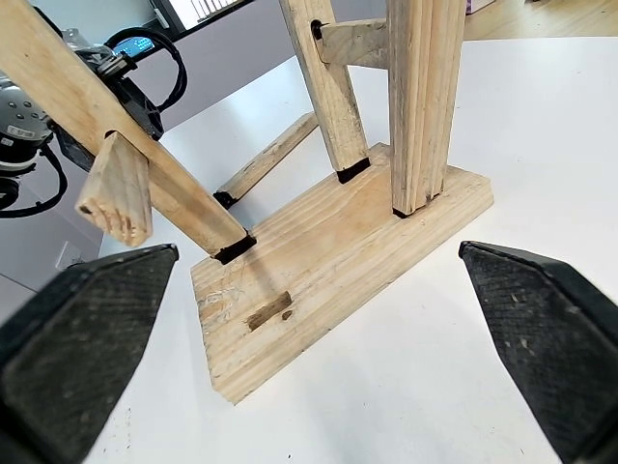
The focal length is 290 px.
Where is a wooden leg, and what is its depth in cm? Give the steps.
Position in the image: (329, 86)
Edge pixels: (308, 89), (348, 76)
Span in pixels = √((348 - 308)² + (89 - 76)²) = 42 px
Actual span ≈ 3.5 cm
Distance from the camera = focal length · actual span / span in pixels = 290 · 3.5 / 42 = 24.2 cm
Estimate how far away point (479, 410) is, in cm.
14.0
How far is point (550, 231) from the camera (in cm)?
18.8
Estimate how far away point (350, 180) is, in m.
0.28
